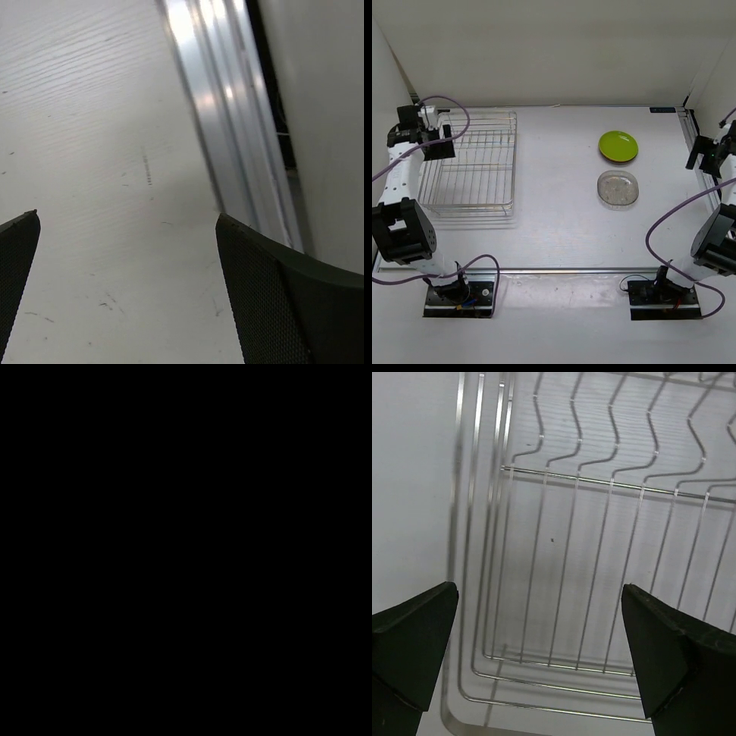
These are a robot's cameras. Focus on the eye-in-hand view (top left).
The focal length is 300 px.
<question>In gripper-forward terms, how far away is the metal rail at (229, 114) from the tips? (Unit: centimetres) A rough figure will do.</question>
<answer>around 15 cm</answer>
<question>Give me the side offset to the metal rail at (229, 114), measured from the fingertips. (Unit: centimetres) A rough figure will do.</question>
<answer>9 cm to the right</answer>
